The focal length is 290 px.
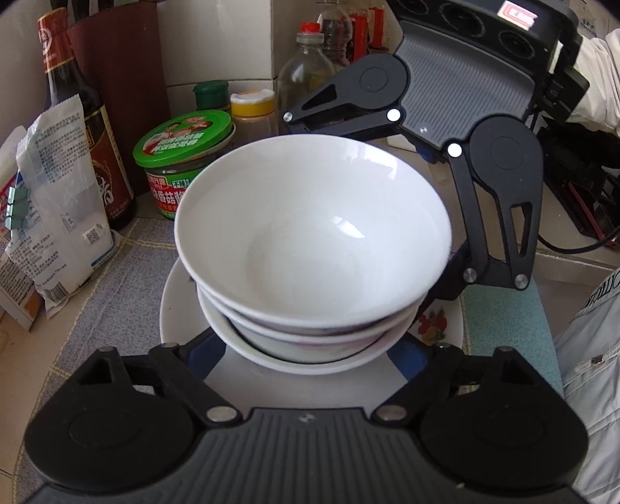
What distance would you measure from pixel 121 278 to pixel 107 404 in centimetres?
19.7

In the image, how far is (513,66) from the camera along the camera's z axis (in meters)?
0.09

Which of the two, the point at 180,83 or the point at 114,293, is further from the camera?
the point at 180,83

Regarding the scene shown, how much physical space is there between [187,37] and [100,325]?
0.32 m

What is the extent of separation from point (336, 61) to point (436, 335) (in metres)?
0.35

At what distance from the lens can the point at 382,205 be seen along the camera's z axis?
0.450ft

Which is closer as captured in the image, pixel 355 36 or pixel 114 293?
pixel 114 293

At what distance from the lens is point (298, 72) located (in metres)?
0.26

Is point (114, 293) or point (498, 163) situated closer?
point (498, 163)

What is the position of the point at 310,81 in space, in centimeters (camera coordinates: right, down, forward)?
(0.5, -18.8, 26.2)

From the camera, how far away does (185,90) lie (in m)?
0.30

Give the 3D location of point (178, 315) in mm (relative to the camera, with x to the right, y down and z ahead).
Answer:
(-74, 31, 154)

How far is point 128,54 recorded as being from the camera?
197mm

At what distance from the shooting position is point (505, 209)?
11.1 centimetres

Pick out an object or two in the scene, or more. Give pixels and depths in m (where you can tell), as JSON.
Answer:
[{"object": "soy sauce bottle", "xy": [89, 128], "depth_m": 0.178}, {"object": "white packet", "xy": [54, 217]}, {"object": "white plate", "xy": [174, 306], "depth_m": 0.155}, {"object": "checked cloth", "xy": [116, 279], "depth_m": 0.214}, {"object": "green-lidded jar", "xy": [186, 155], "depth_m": 0.213}]

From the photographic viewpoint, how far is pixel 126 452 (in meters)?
0.04

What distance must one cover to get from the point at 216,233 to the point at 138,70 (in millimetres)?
260

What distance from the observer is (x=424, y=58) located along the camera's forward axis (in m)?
0.12
